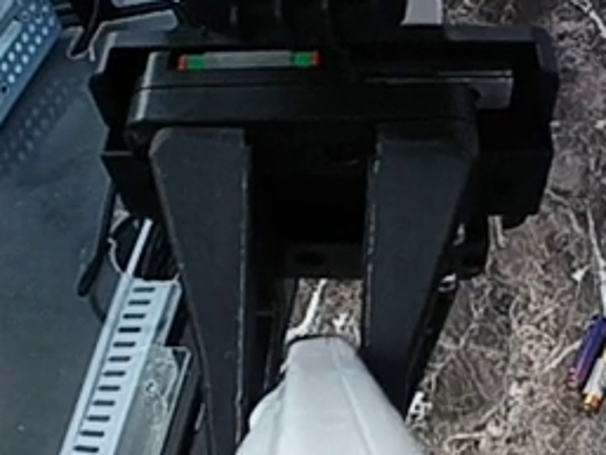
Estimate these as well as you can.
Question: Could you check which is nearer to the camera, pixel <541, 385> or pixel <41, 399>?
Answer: pixel <541, 385>

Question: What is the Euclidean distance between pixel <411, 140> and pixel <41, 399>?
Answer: 420 millimetres

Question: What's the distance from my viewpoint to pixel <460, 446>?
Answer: 404 millimetres

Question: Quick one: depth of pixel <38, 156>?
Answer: 682 millimetres

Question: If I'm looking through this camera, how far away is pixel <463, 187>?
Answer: 148 millimetres

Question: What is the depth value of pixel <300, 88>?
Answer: 159 millimetres

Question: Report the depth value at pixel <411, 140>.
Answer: 152 millimetres

